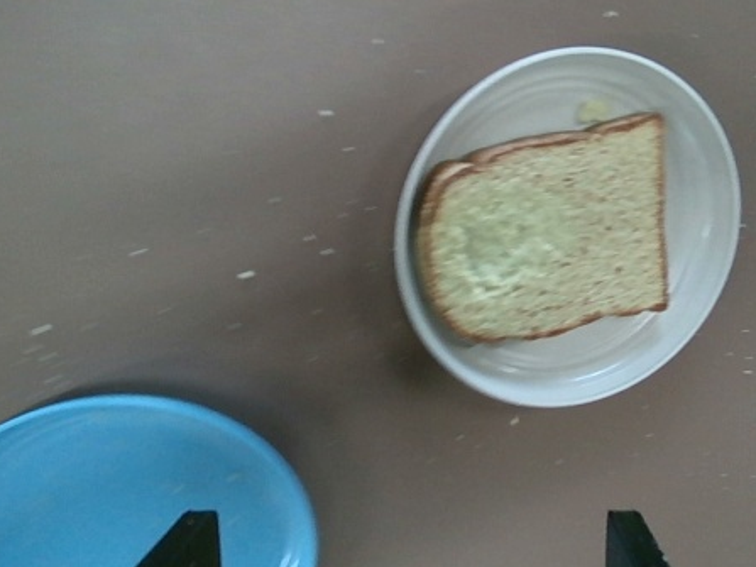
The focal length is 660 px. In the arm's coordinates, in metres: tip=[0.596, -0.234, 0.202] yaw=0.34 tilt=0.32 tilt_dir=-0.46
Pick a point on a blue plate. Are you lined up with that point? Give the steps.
Blue plate: at (36, 518)
Spot straight below the gripper: (351, 278)
Error right in the picture ≈ -0.173 m
Error up in the picture ≈ -0.111 m
Picture right, in the arm's axes = (cos(yaw), sin(yaw)) = (cos(0.34), sin(0.34)) = (0.943, 0.333)
Picture up, in the arm's axes = (-sin(yaw), cos(yaw)) = (-0.333, 0.943)
Move = error right × picture right + error up × picture up = -0.173 × (0.943, 0.333) + (-0.111) × (-0.333, 0.943) = (-0.126, -0.162) m
Goal = tip + move = (0.596, -0.234) + (-0.126, -0.162) = (0.470, -0.396) m
Length of the move = √((-0.126)² + (-0.162)²) = 0.205 m
Lined up (within 0.02 m)? 0.205 ≥ 0.02, so no
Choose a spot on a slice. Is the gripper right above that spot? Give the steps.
Slice: at (540, 242)
Spot straight below the gripper: (351, 278)
Error right in the picture ≈ 0.101 m
Error up in the picture ≈ 0.016 m
Picture right, in the arm's axes = (cos(yaw), sin(yaw)) = (cos(0.34), sin(0.34)) = (0.943, 0.333)
Picture up, in the arm's axes = (-sin(yaw), cos(yaw)) = (-0.333, 0.943)
Move = error right × picture right + error up × picture up = 0.101 × (0.943, 0.333) + 0.016 × (-0.333, 0.943) = (0.090, 0.049) m
Goal = tip + move = (0.596, -0.234) + (0.090, 0.049) = (0.686, -0.185) m
Length of the move = √(0.090² + 0.049²) = 0.102 m
Lined up (within 0.02 m)? 0.102 ≥ 0.02, so no
